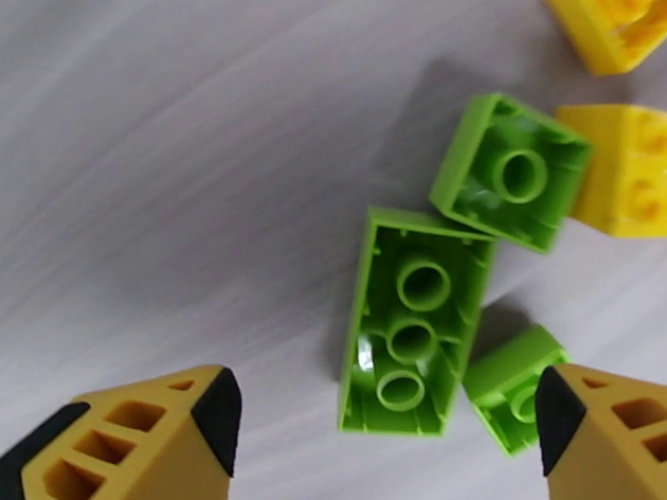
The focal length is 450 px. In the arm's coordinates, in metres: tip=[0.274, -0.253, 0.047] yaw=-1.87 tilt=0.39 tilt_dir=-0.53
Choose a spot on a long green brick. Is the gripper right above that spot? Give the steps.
Long green brick: at (412, 320)
Going straight down, the gripper lands at: (372, 367)
Error right in the picture ≈ 0.009 m
Error up in the picture ≈ 0.014 m
Picture right, in the arm's axes = (cos(yaw), sin(yaw)) = (cos(-1.87), sin(-1.87)) = (-0.295, -0.956)
Picture up, in the arm's axes = (-sin(yaw), cos(yaw)) = (0.956, -0.295)
Move = error right × picture right + error up × picture up = 0.009 × (-0.295, -0.956) + 0.014 × (0.956, -0.295) = (0.011, -0.013) m
Goal = tip + move = (0.274, -0.253) + (0.011, -0.013) = (0.285, -0.266) m
Distance to move = √(0.011² + (-0.013)²) = 0.017 m
Lined up (within 0.02 m)? 0.017 < 0.02, so yes
